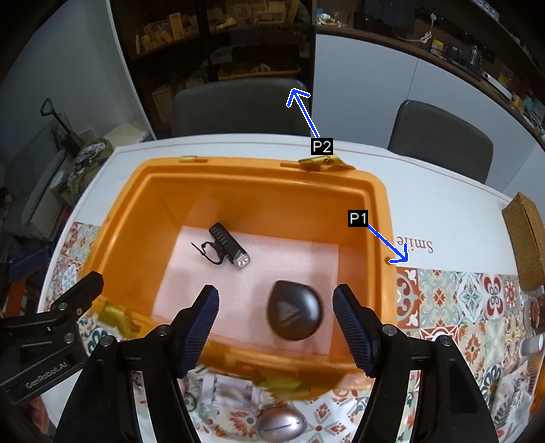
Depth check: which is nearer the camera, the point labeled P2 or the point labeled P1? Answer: point labeled P1
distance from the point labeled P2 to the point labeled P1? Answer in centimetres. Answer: 44.7
